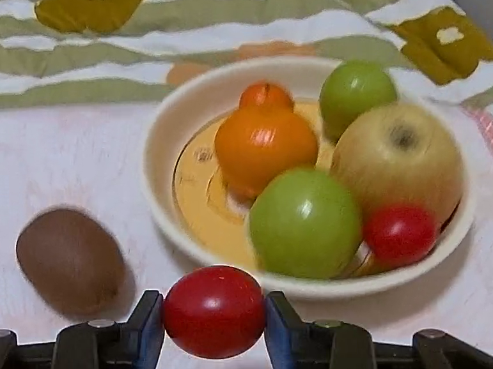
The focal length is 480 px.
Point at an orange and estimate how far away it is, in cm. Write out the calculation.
Location: (263, 145)
Endpoints: (220, 168), (305, 120)
Apparent span = sqrt((305 - 220)^2 + (168 - 120)^2) = 98 px
Physical span ≈ 5.4 cm
Depth = focal length * physical span / apparent span = 480 * 5.4 / 98 = 26.4 cm
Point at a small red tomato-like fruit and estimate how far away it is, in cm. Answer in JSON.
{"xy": [213, 311], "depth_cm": 13.1}
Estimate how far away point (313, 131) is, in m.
0.256
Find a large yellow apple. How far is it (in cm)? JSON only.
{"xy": [398, 157], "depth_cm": 21.9}
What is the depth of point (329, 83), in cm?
29.4
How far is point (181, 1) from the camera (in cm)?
80.2
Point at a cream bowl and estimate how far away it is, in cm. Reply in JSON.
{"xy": [161, 205], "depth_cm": 24.5}
